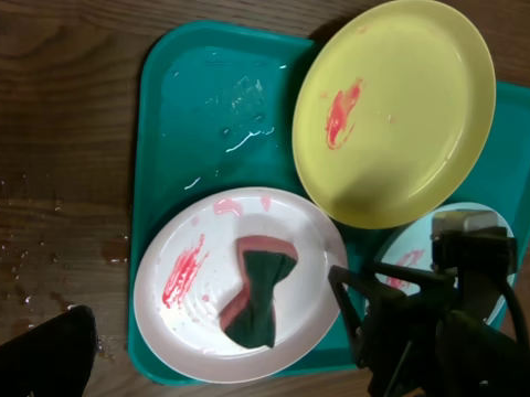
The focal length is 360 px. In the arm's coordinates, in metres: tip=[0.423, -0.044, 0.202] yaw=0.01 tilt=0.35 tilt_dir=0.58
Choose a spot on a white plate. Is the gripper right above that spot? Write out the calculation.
White plate: at (248, 211)
Spot straight below the gripper: (191, 175)
Error right in the picture ≈ 0.046 m
Error up in the picture ≈ -0.032 m
Picture right, in the arm's axes = (cos(yaw), sin(yaw)) = (cos(0.01), sin(0.01)) = (1.000, 0.010)
Picture up, in the arm's axes = (-sin(yaw), cos(yaw)) = (-0.010, 1.000)
Move = error right * picture right + error up * picture up = 0.046 * (1.000, 0.010) + (-0.032) * (-0.010, 1.000) = (0.046, -0.032) m
Goal = tip + move = (0.423, -0.044) + (0.046, -0.032) = (0.469, -0.076) m
Distance to move = sqrt(0.046^2 + (-0.032)^2) = 0.056 m
Lined up (within 0.02 m)? 0.056 >= 0.02, so no
